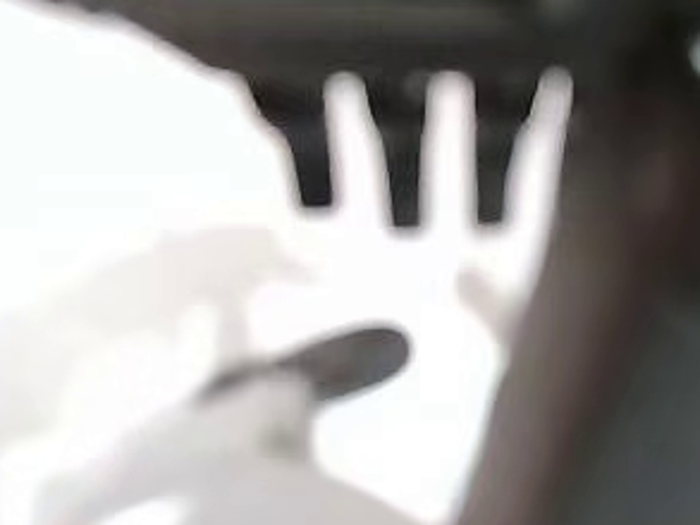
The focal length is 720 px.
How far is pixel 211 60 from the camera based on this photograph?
68 millimetres

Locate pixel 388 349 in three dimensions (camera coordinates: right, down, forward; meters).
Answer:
(0.028, 0.064, 0.523)

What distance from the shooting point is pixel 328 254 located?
21.12 inches

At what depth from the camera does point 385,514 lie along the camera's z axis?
5.82 inches

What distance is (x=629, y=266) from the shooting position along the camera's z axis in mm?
50

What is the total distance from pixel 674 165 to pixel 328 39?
2.9 centimetres

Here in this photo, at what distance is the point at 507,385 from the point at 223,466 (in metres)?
0.17

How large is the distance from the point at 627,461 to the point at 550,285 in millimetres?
16

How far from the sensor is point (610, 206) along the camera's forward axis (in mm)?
52

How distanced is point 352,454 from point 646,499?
47.7 centimetres

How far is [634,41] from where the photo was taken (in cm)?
5.1

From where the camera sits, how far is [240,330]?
529 mm

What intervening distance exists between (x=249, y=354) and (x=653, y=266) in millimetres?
491

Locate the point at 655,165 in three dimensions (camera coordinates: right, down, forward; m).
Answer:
(0.021, -0.007, 0.048)

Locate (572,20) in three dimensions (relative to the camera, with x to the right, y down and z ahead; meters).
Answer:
(0.016, -0.017, 0.050)

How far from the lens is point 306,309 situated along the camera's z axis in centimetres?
53.2

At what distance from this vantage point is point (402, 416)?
52.1 centimetres
